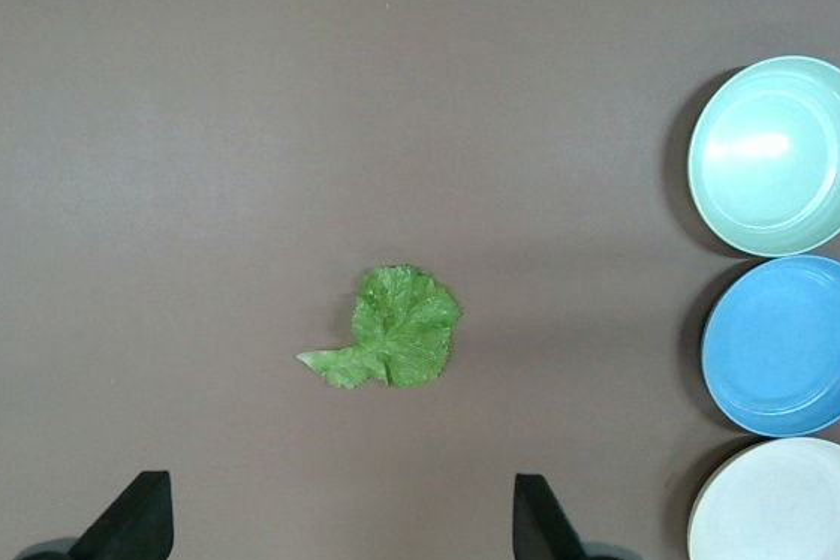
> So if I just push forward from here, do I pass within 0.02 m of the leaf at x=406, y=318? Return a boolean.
false
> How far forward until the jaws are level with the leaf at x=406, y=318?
0.438 m
